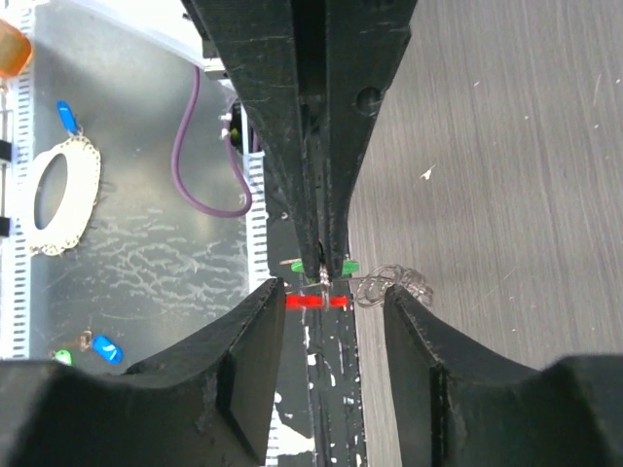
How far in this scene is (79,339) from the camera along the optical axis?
1.918 ft

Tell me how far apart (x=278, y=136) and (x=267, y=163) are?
0.406m

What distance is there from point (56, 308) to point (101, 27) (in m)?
0.413

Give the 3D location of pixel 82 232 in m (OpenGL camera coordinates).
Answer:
(-0.315, 0.002, -0.602)

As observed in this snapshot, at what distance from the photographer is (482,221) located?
45.9cm

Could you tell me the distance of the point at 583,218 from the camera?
42.9 cm

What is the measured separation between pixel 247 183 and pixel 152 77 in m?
0.221

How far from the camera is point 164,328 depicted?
0.551 m

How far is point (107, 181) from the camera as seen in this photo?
0.605 m

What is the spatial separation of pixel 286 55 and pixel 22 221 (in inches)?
26.26

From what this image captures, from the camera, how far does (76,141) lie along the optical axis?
0.621 metres

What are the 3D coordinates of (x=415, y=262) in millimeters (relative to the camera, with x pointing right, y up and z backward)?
(119, -33, -474)

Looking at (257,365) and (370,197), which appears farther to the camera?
(370,197)

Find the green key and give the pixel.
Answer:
(350, 264)

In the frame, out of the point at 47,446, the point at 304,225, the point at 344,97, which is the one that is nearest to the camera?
the point at 47,446

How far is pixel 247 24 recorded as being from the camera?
101mm

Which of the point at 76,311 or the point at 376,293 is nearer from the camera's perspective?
the point at 376,293

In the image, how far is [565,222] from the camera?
1.423ft
